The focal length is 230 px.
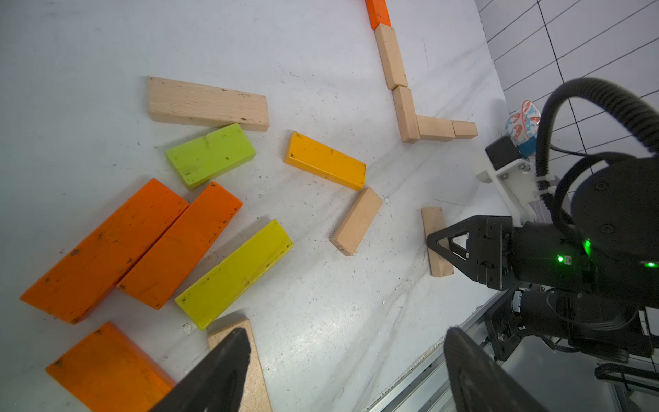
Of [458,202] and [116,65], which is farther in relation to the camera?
[458,202]

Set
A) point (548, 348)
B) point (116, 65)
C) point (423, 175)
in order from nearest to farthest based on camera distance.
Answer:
1. point (116, 65)
2. point (423, 175)
3. point (548, 348)

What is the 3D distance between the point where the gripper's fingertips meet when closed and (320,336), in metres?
0.143

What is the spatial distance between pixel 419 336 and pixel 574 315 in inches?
8.71

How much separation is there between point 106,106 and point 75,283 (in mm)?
116

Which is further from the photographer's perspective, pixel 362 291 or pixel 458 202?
pixel 458 202

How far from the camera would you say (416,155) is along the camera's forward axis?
34.5cm

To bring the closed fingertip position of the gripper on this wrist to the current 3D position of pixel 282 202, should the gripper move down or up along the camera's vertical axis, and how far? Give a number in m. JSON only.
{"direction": "up", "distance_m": 0.054}

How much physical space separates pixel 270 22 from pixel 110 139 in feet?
0.626

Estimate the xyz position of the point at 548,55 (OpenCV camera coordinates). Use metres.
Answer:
(0.471, -0.323, 0.526)

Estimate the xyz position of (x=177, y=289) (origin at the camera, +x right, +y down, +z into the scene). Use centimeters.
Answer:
(-12.1, 5.7, 17.2)

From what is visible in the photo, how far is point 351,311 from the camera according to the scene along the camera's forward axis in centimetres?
24.3

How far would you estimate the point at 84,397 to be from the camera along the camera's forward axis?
13.3 cm

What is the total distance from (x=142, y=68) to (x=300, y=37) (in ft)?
0.541

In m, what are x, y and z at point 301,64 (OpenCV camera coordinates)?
(-0.045, -0.154, 0.267)

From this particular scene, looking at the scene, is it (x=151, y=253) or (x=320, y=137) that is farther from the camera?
(x=320, y=137)

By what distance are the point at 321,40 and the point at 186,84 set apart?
17.4 cm

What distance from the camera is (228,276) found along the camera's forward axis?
17.9cm

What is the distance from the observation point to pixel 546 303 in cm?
35.2

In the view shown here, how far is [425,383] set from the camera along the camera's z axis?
27.6cm

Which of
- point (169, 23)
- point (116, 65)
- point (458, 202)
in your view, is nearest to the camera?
point (116, 65)

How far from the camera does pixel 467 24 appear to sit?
1.719ft

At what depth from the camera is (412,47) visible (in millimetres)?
391

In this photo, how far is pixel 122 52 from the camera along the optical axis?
0.179 m

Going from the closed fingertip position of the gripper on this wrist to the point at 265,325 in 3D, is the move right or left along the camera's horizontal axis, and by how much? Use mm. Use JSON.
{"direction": "left", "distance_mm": 65}

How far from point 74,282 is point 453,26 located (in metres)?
0.655

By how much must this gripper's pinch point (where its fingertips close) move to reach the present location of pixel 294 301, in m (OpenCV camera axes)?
(-0.043, 0.031, 0.119)
